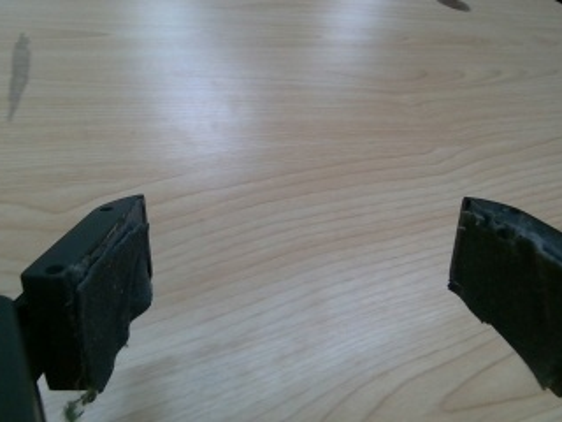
Looking at the surface at 50,36 and the surface at 164,224, the camera sits closer to the surface at 164,224.
Measured from the camera, the surface at 448,159 is 25 cm away.
From the lens, the surface at 271,76 is about 27 cm away.
The direct distance between the surface at 448,159 and the surface at 259,331 works out to 18 cm.
The distance between the lens and the surface at 220,20 is 31 cm.
The camera depth at the surface at 259,331 is 14 cm.
The distance from the camera to the surface at 57,16 is 26 cm.
Measured point to point, the surface at 57,16 and the surface at 271,76 are 16 cm apart.
